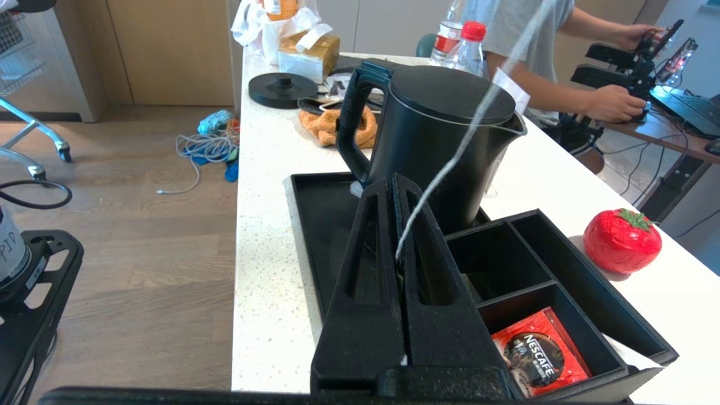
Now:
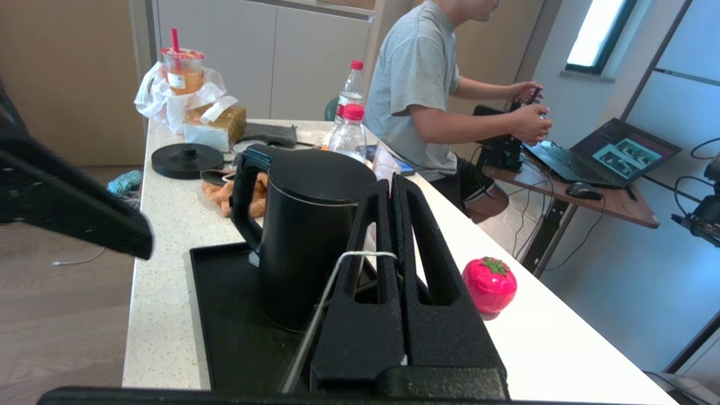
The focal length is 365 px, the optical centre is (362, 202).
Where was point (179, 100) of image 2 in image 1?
[275, 27]
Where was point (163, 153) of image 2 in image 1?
[259, 82]
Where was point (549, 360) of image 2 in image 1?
[703, 336]
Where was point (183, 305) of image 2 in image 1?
[286, 229]
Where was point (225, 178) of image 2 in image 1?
[322, 107]
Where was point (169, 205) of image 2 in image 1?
[267, 132]
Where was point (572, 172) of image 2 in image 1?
[715, 125]
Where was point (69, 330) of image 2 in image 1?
[171, 251]
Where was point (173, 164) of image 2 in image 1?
[269, 92]
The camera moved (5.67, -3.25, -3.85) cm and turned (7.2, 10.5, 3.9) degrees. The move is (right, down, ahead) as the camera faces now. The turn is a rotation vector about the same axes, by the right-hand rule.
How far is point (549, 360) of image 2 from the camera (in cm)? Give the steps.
Same point in image 1: (703, 336)
Lens distortion: small
With the camera's turn undone = (703, 336) rotated by (-7.2, -10.5, -3.9) degrees = (616, 348)
Disparity in x = 616 - 549 = 67 px
Pixels from centre = 616 - 362 = 254 px
Depth = (focal length * move right - pixels from centre * move ahead) / disparity = (365 * 5.67 - 254 * (-3.85)) / 67 = (2069.55 - (-977.9)) / 67 = 3047.45 / 67 = 45.5 cm
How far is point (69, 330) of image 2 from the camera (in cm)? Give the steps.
Same point in image 1: (171, 251)
Lens distortion: small
With the camera's turn undone = (171, 251) rotated by (-7.2, -10.5, -3.9) degrees = (74, 326)
Disparity in x = 74 - 69 = 5 px, too small to triangulate
Depth by eye ~ 124.9 cm
